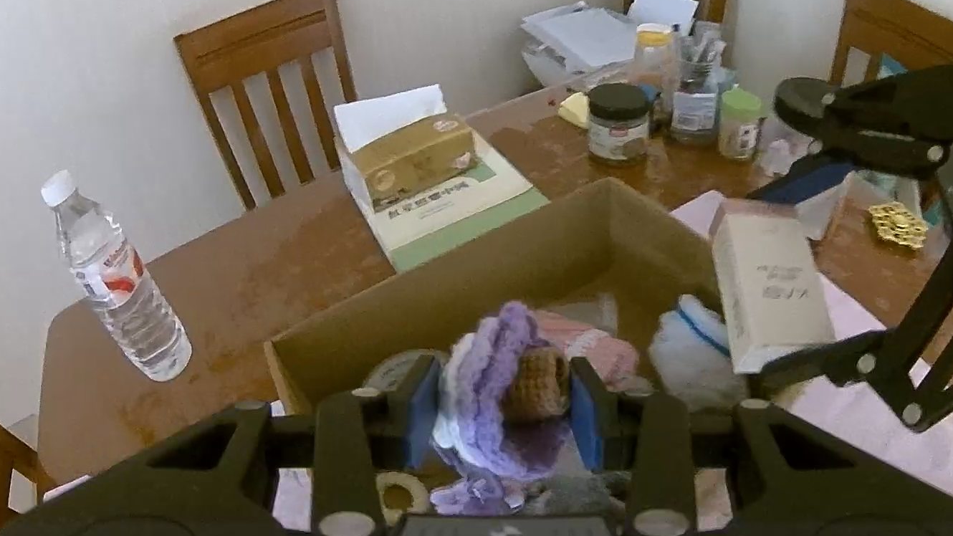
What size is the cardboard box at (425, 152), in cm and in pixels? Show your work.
Physical size ≈ 12.6 cm
Edges: (364, 180), (471, 132)
Size in pixels = √((471 − 364)² + (180 − 132)²) = 117 px
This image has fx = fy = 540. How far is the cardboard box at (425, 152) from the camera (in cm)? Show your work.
Depth = focal length × physical size / size in pixels = 540 × 12.6 / 117 = 58.2 cm
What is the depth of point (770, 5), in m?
1.119
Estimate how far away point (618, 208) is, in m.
0.420
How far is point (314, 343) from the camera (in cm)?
34.2
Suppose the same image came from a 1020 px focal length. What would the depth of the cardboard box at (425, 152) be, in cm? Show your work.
Depth = focal length × physical size / size in pixels = 1020 × 12.6 / 117 = 109.8 cm
